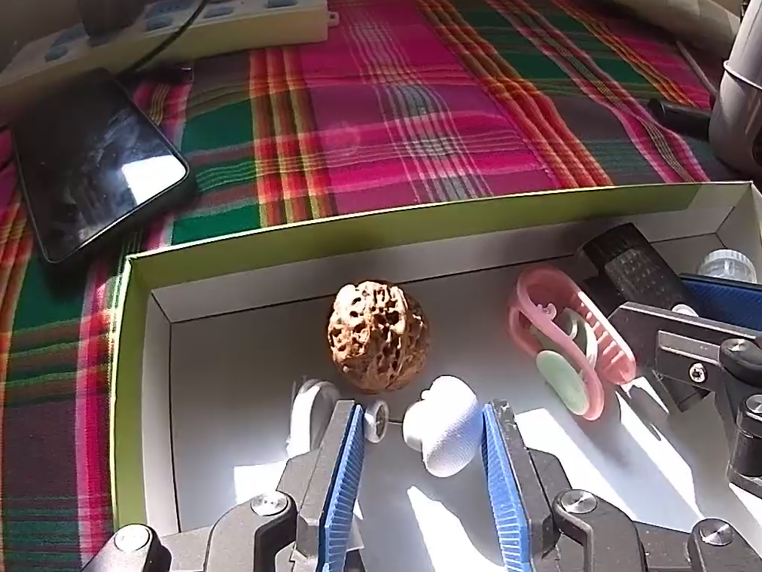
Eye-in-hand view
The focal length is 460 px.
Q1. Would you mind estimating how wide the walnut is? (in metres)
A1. 0.028 meters

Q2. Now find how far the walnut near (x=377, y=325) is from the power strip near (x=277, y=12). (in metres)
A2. 0.231 meters

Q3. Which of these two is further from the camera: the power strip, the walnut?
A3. The power strip

